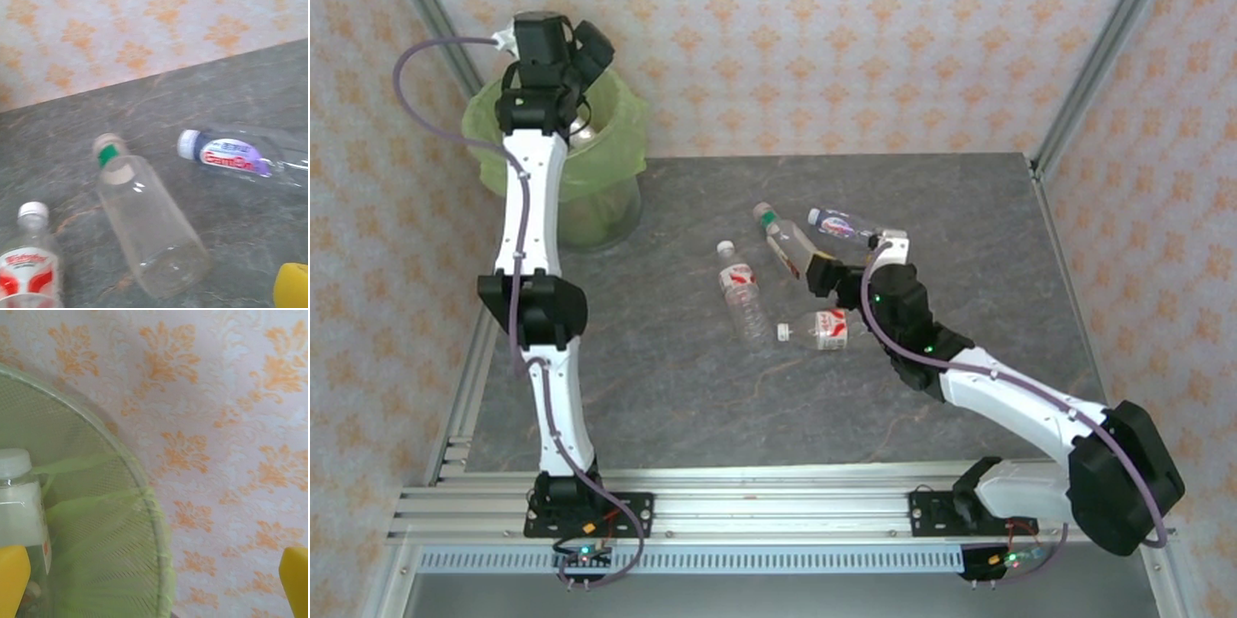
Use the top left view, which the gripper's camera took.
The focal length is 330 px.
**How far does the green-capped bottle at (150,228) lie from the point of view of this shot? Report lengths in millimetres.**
272

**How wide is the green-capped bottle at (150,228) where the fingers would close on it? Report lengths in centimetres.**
5.8

